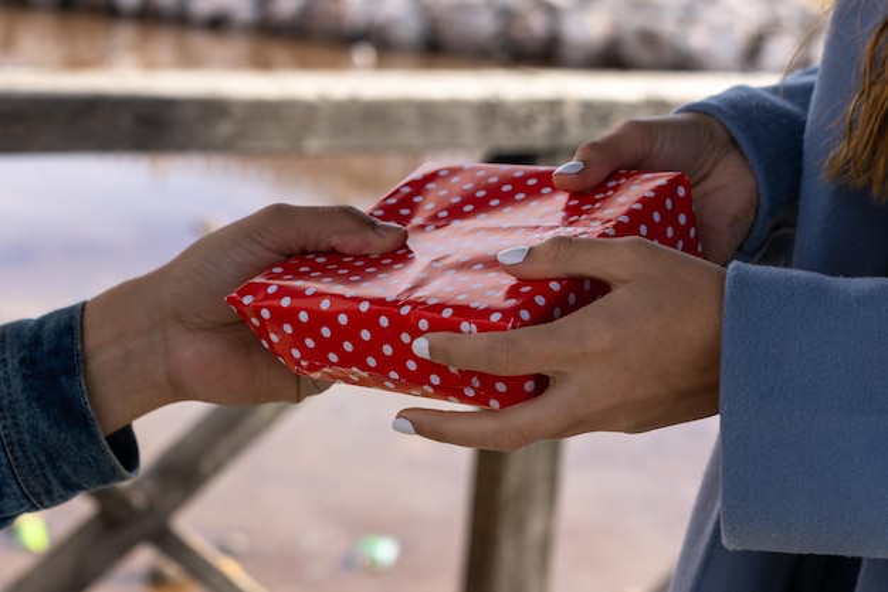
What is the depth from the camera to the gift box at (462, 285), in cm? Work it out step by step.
Edge pixels: (229, 302), (689, 184)
True size across the view ~ 24.2 cm
Size in the image = sqrt((689 - 229)**2 + (302 - 184)**2) = 475 px
Focal length ~ 2350 px
Distance = focal length * true size / size in the image = 2350 * 24.2 / 475 = 119.7 cm
